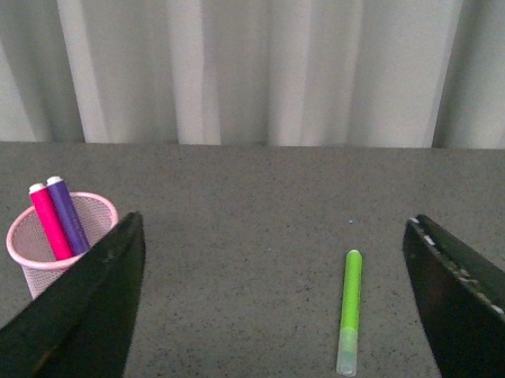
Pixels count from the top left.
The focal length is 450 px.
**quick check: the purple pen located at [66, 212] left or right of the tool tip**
Left.

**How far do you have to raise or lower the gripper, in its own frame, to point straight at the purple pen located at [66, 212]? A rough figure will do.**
Down by 17 centimeters.

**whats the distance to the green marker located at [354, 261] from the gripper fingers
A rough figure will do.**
About 38 centimeters.

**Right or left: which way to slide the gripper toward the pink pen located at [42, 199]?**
Left.

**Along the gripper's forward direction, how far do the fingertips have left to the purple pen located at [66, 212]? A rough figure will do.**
About 20 centimeters.

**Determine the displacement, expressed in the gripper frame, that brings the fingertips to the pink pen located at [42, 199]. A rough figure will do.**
Left by 16 centimeters, down by 16 centimeters and forward by 20 centimeters.

